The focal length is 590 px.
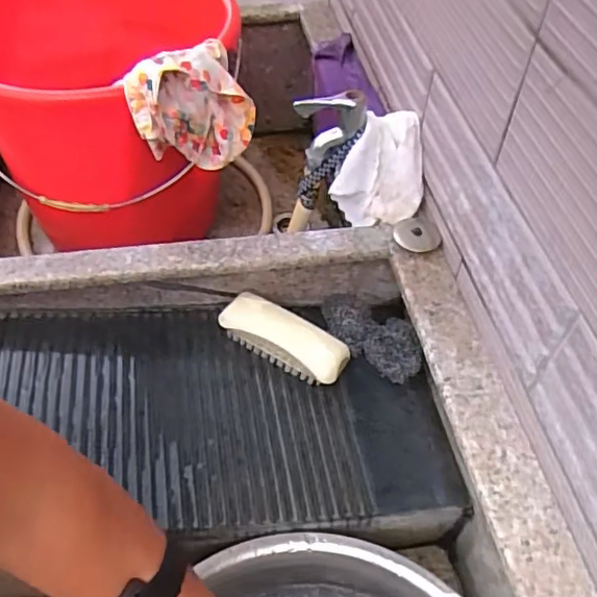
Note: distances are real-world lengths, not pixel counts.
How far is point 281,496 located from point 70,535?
23.3cm

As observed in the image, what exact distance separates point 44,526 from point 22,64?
88.2cm

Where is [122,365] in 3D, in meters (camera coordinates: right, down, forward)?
(-0.174, 0.066, 0.575)

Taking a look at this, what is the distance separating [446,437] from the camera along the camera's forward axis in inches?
23.22

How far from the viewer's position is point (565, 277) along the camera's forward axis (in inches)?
16.01

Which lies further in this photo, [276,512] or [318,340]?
[318,340]

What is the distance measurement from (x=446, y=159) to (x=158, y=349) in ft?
1.091

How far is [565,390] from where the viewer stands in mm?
415

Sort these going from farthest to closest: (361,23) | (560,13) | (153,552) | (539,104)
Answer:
(361,23)
(539,104)
(560,13)
(153,552)

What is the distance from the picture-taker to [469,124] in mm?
515

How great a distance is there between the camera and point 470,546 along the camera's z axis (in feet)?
1.823

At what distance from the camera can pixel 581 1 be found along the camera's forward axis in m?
0.367

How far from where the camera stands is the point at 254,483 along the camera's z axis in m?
0.521

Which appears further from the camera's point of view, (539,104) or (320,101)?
(320,101)

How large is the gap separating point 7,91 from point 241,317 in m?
0.327

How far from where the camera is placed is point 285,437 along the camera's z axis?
1.824 feet

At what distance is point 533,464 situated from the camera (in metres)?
0.453

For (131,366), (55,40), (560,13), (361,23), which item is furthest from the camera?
(55,40)

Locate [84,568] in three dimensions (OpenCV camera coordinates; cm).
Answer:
(-12.2, 15.4, 32.6)

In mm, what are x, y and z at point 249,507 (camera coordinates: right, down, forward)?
(-43, 182, 506)

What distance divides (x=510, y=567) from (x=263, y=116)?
0.843 metres

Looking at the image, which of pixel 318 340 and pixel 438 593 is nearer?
pixel 438 593

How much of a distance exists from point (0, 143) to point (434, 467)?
0.581 m
